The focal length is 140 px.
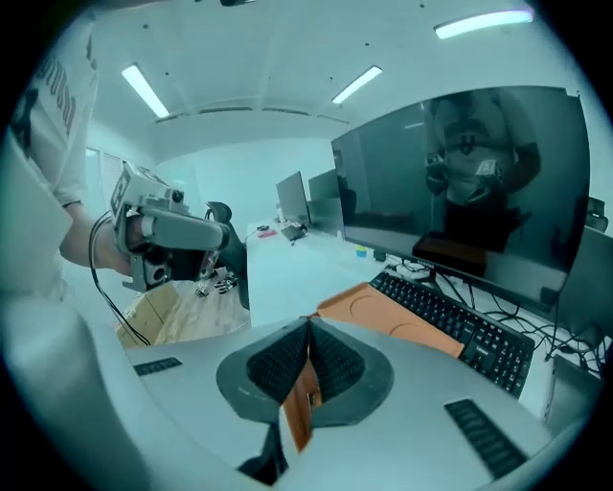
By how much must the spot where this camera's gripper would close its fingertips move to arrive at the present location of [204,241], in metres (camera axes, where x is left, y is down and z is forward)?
(0.095, -0.058, 0.017)

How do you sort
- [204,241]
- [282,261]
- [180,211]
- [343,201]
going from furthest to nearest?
1. [282,261]
2. [343,201]
3. [180,211]
4. [204,241]

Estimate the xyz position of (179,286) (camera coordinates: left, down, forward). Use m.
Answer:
(2.478, 0.778, 2.183)

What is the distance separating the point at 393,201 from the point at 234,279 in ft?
7.64

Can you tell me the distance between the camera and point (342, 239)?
91.8cm

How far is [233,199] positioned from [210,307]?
2306 mm

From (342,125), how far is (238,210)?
12.854 ft

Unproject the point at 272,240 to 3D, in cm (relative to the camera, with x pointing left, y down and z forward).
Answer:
(30.5, -4.7, 120.2)

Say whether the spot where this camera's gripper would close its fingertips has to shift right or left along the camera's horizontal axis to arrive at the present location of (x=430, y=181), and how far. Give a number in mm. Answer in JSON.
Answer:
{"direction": "right", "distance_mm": 261}

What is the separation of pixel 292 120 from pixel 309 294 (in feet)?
14.13

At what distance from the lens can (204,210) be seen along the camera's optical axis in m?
2.74

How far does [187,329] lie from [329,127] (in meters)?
5.32

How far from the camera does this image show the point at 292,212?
128.0 centimetres

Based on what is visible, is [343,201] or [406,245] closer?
[406,245]

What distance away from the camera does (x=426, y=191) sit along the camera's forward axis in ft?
0.82

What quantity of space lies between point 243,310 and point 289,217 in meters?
1.21

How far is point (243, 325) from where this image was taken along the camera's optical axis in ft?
4.38

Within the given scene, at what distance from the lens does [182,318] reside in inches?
55.23

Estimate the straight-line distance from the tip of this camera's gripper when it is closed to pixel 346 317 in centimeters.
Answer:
20.4

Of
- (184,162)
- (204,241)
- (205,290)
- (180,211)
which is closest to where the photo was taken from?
(204,241)

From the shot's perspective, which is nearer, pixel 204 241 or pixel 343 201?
pixel 204 241

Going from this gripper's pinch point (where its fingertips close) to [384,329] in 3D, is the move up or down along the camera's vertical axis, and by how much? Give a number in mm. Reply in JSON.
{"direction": "down", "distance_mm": 98}

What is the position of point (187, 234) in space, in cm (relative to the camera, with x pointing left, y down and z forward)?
(11.5, -1.1, 11.4)

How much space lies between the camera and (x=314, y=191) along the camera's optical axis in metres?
1.39

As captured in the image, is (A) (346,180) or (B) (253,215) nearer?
(A) (346,180)

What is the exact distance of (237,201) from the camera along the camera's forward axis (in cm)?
299.1

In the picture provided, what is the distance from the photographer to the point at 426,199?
256 millimetres
